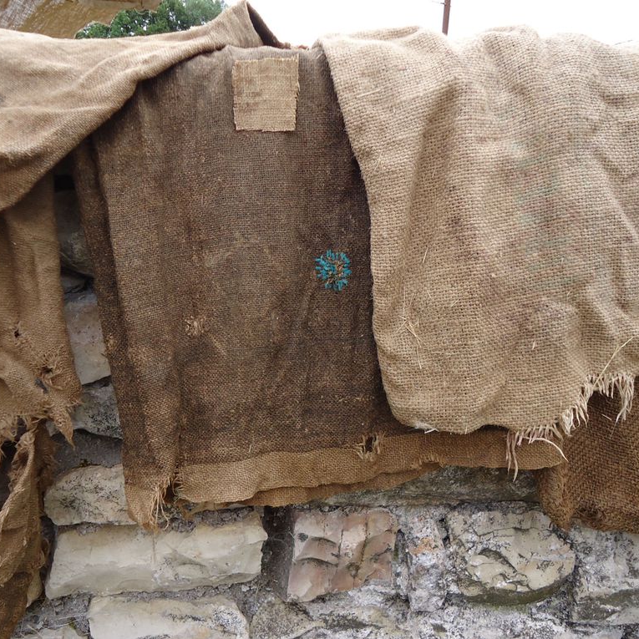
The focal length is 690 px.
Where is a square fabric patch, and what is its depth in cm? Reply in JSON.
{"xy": [266, 93], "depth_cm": 97.0}
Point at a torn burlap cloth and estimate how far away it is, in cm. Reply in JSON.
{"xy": [245, 292], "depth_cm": 98.4}
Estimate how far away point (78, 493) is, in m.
1.124
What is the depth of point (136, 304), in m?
0.967
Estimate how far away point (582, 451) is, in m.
1.059
